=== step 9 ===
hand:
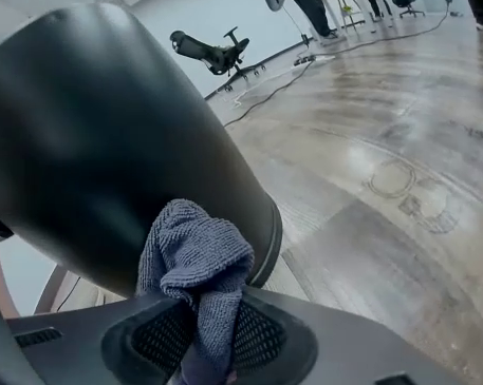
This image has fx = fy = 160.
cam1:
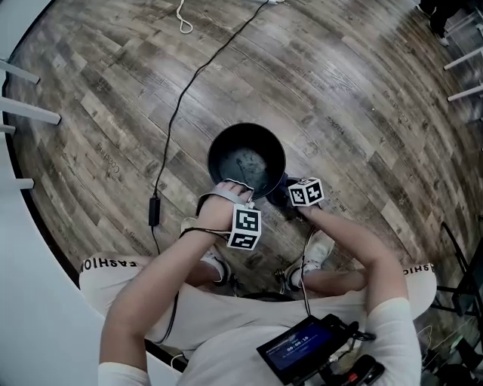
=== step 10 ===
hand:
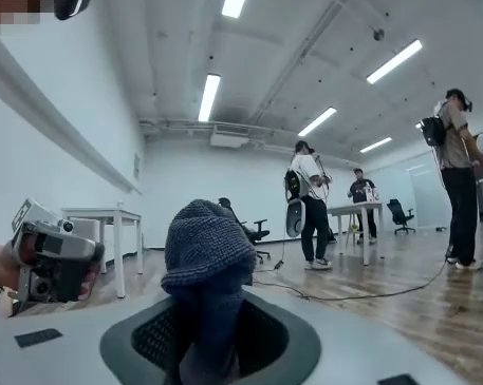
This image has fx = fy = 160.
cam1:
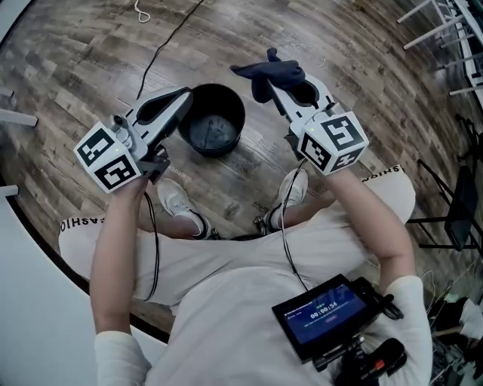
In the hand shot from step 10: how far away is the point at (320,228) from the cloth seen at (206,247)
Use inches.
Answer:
About 82.4 inches.
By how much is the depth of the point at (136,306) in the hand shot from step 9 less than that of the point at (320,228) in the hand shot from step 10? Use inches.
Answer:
71.6 inches.
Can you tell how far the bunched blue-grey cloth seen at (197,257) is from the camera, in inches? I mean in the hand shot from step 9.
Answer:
About 2.9 inches.
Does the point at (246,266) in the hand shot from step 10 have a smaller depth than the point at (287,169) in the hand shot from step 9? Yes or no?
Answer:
Yes.
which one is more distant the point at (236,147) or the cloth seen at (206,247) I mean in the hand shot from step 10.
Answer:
The point at (236,147).
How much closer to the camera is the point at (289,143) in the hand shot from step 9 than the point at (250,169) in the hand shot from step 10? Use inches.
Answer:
162.4 inches.
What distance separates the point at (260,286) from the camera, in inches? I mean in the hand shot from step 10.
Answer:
About 54.2 inches.
